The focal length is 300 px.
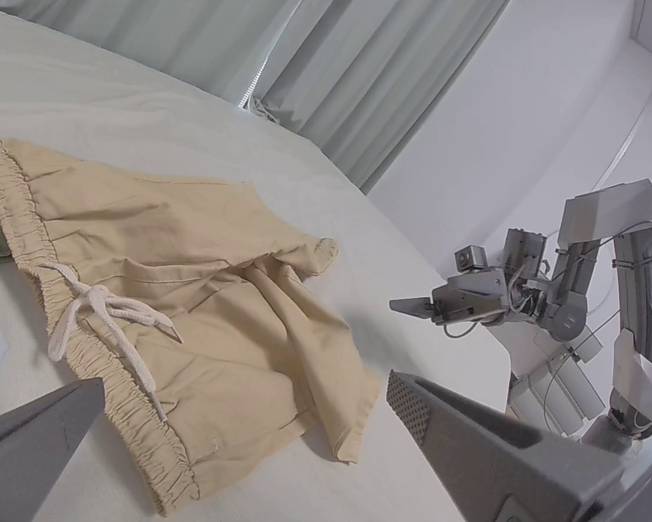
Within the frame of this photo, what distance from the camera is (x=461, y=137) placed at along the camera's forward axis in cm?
205.2

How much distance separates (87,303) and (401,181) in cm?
230.9

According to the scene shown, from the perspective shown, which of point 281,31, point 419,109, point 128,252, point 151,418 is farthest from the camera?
point 419,109

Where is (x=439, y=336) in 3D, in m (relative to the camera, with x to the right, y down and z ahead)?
(0.262, 0.172, 0.701)

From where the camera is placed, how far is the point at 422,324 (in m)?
0.674

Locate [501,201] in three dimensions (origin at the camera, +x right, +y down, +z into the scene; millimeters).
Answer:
(1249, -381, 2055)

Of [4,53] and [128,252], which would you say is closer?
[128,252]

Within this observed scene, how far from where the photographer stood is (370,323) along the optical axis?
0.513 m

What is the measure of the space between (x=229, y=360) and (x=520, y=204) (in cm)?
240.8

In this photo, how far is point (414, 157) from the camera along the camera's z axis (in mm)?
2203

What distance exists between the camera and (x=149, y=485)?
5.39 inches

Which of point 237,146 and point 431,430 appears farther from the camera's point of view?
point 237,146

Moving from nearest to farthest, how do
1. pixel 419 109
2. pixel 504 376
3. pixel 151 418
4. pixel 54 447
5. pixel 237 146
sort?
pixel 54 447 < pixel 151 418 < pixel 237 146 < pixel 504 376 < pixel 419 109

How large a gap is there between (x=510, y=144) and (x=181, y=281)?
7.763 ft

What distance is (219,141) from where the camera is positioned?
2.211 feet

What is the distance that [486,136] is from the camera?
1.991 meters

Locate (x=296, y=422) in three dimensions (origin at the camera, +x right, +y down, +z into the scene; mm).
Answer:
(-21, 147, 262)

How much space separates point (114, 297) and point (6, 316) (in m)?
0.084

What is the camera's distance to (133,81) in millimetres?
615

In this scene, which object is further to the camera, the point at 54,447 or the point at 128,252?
the point at 128,252

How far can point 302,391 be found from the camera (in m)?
0.290

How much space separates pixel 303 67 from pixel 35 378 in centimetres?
151.8

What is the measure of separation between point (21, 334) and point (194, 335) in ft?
0.459
